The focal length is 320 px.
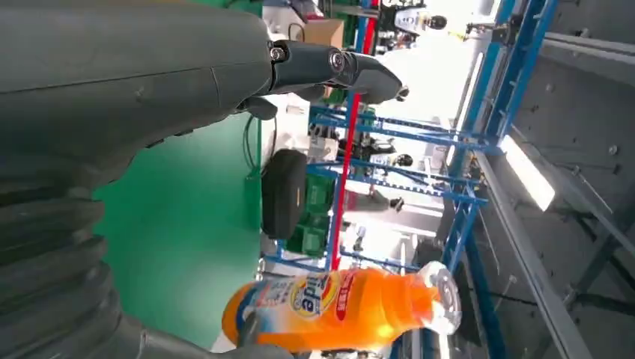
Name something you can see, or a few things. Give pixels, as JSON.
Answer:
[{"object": "held bottle", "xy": [337, 311]}]

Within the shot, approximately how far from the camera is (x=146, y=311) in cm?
54.8
